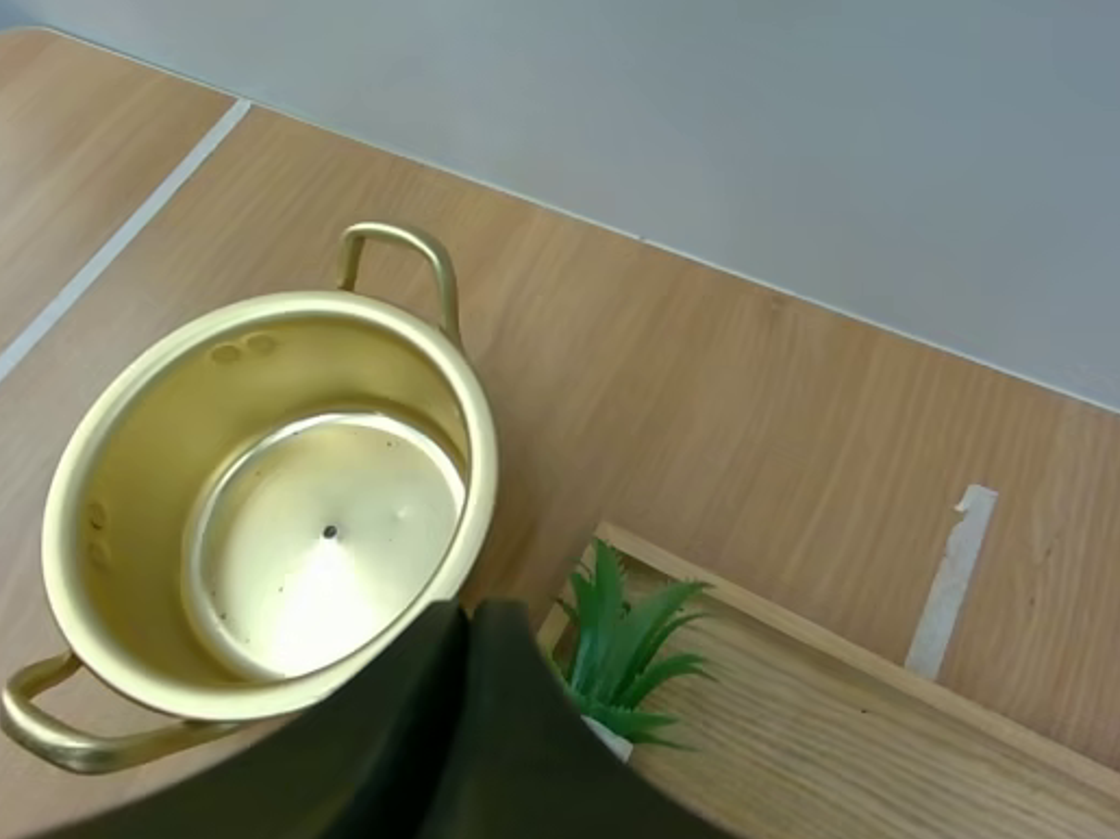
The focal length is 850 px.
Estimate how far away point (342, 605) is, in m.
0.34
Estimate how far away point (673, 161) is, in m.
0.36
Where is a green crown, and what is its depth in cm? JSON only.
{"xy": [625, 644], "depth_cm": 27.9}
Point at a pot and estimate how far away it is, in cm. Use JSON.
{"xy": [257, 522], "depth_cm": 36.6}
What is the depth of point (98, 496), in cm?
31.6
